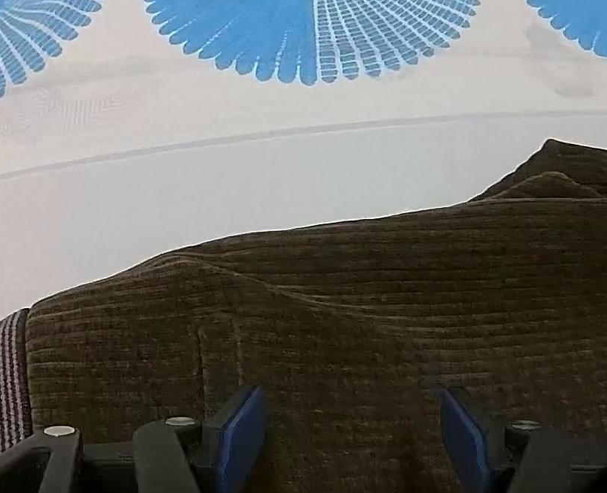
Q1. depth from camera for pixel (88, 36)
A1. about 36.6 centimeters

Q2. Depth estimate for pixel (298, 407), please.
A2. about 22.3 centimeters

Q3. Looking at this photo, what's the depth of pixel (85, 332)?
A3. about 21.5 centimeters

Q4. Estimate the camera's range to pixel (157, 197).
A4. about 30.9 centimeters

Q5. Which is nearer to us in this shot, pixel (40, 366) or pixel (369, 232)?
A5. pixel (40, 366)

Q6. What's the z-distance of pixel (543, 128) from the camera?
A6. about 34.0 centimeters

